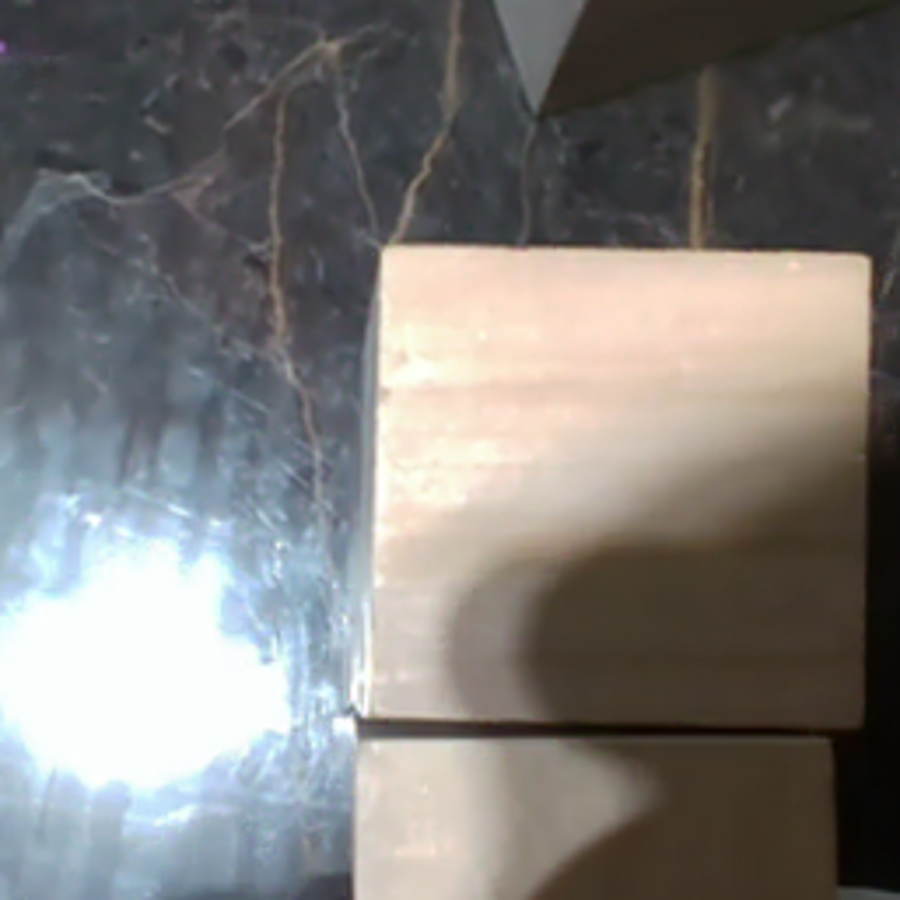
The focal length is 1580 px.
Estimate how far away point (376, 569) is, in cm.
19.6
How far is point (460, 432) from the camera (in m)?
0.20
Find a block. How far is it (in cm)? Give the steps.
Location: (614, 457)
Endpoints: (369, 483), (867, 494)
Apparent size = √((867 − 369)² + (494 − 483)²) = 498 px
Actual size ≈ 6.1 cm
Distance = focal length × actual size ÷ apparent size = 1580 × 6.1 ÷ 498 = 19.4 cm
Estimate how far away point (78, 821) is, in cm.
24.9
